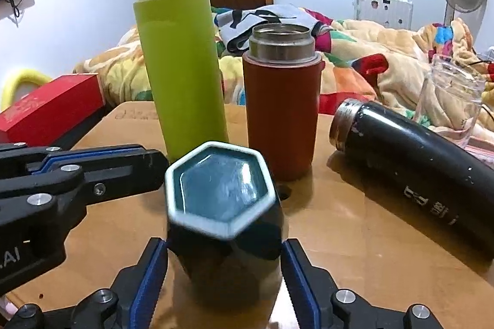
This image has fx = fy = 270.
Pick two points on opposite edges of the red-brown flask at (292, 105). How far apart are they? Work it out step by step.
Real size ≈ 5.5 cm
Opposite edges: (245, 100), (318, 108)
Size in pixels = √((318 - 245)² + (108 - 100)²) = 73 px
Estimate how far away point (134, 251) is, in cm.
19.3
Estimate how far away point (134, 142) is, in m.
0.307
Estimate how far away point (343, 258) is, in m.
0.167
